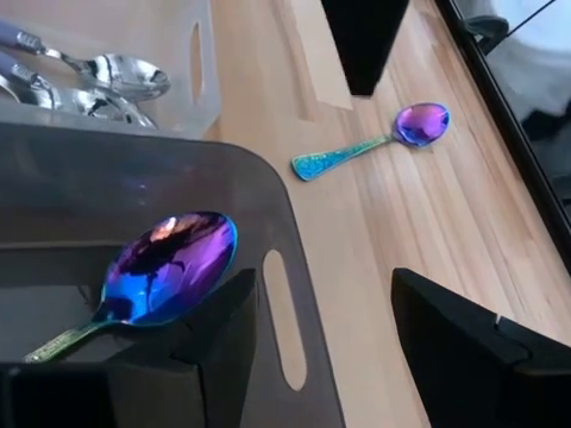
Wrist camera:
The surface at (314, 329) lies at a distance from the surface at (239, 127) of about 181 millimeters.
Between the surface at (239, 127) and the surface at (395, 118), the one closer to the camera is the surface at (239, 127).
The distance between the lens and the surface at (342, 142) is 331 millimeters.
